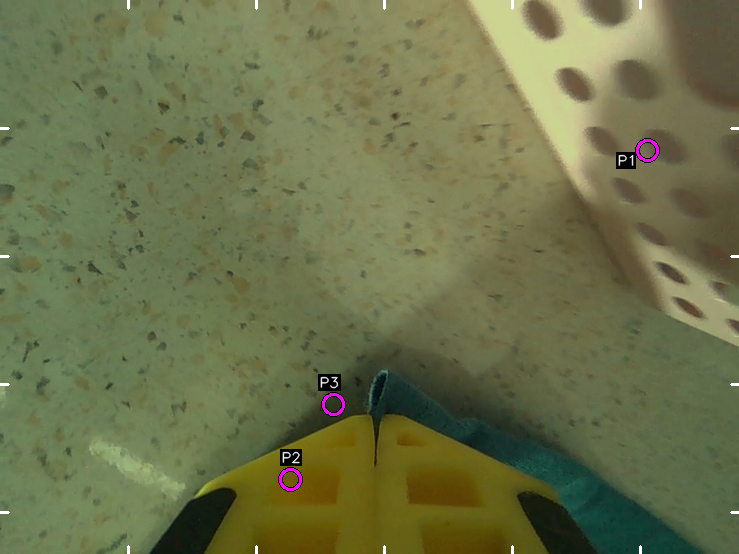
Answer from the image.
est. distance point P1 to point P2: 9 cm
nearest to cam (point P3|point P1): point P1
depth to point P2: 7 cm
